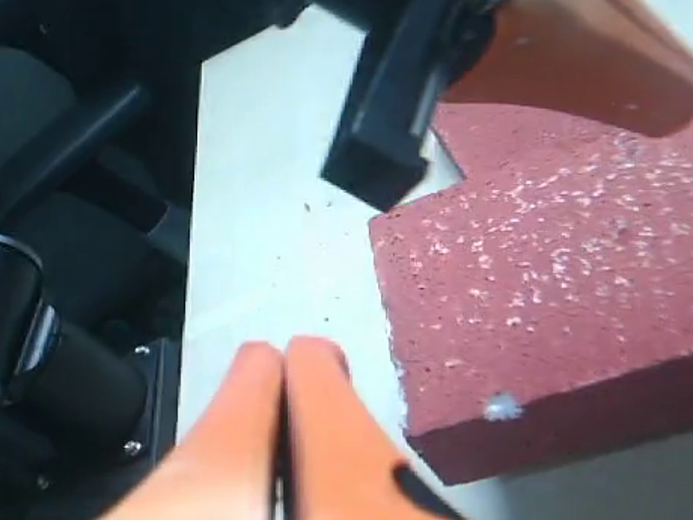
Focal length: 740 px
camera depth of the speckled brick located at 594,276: 31 centimetres
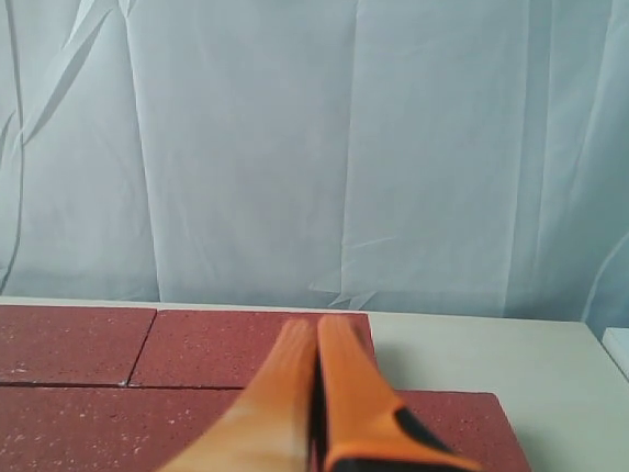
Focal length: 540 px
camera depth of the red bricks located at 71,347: 56 centimetres
